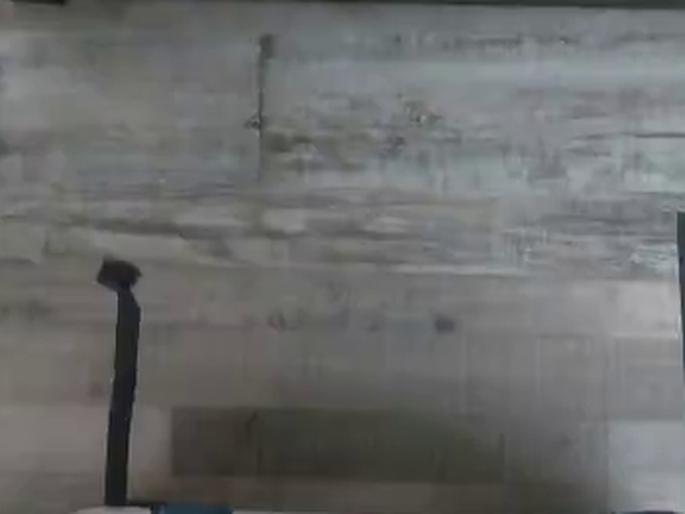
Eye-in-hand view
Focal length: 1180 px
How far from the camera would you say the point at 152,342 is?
about 979 mm
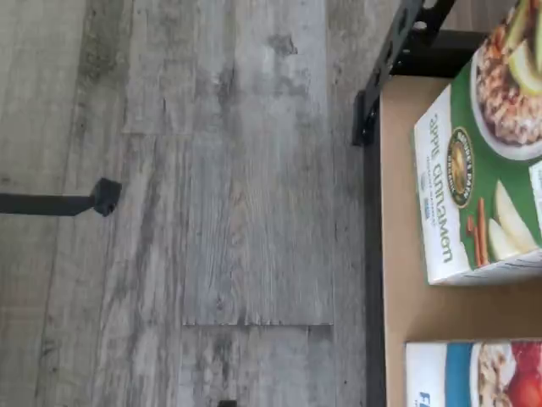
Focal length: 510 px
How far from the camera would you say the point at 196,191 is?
about 477 mm
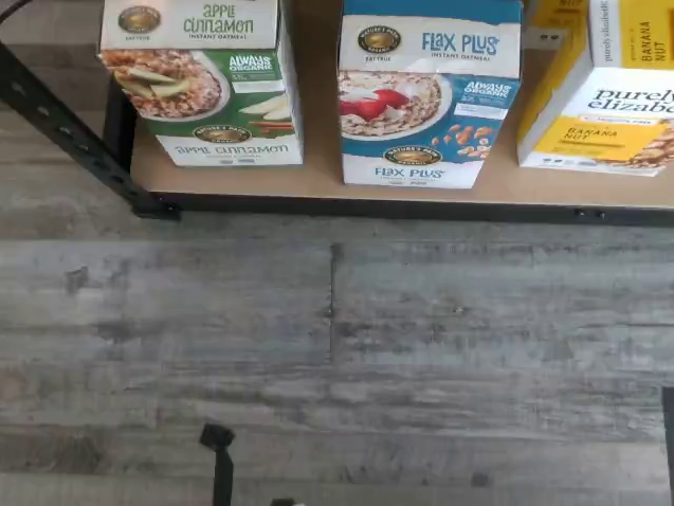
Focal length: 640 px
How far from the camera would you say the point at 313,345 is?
about 678 mm
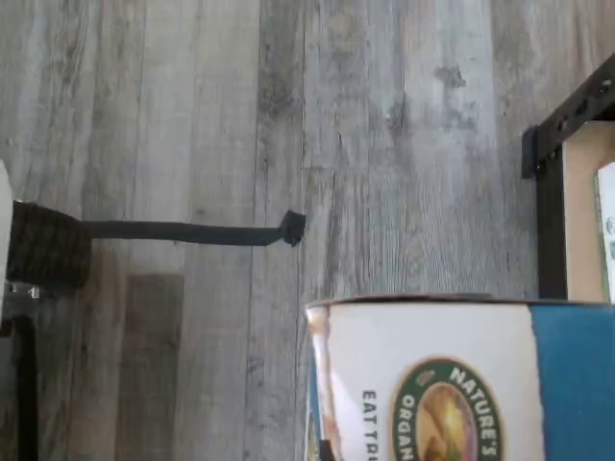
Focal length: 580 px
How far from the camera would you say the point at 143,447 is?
about 545 mm
